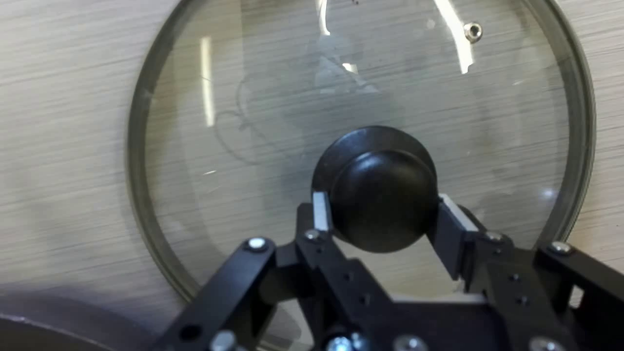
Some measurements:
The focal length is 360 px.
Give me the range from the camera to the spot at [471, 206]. Maybe 21.2 cm.
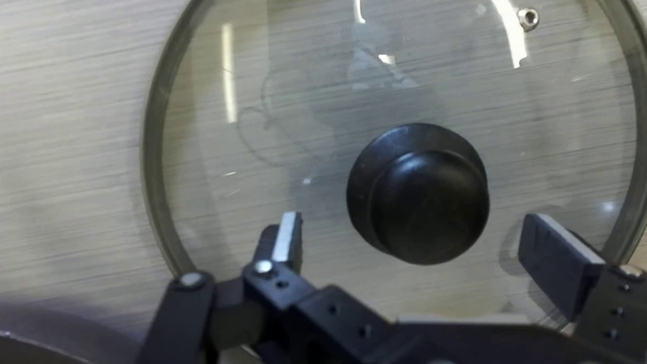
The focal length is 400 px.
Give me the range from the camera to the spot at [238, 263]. Maybe 21.7 cm.
